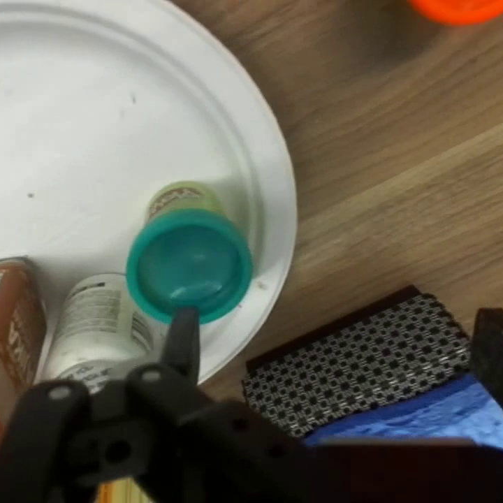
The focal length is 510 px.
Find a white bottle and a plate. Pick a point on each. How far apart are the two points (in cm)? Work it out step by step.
White bottle: pixel (103, 336), depth ≈ 21.5 cm
Plate: pixel (1, 117), depth ≈ 21.8 cm
Gap in the image plane ≈ 10.2 cm
Depth gap = 21.8 − 21.5 = 0.3 cm
Total distance = √(gap in the image plane² + depth gap²) = √(10.2² + 0.3²) = 10.2 cm
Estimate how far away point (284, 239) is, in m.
0.244
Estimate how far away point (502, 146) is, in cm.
26.0
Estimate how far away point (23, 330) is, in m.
0.221
